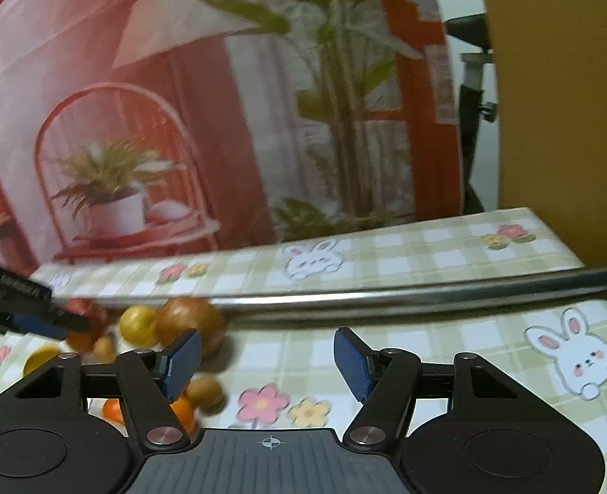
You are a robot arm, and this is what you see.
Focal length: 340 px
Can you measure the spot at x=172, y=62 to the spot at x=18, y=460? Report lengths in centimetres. 65.6
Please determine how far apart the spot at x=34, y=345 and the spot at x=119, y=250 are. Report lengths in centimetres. 40.1
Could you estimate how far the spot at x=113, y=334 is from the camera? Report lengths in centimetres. 35.6
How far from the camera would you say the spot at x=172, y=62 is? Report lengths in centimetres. 53.7
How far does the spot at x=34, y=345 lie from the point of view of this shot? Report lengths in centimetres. 35.8
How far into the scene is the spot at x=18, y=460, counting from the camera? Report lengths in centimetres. 3.5
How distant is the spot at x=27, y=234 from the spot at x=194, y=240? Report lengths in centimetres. 49.6
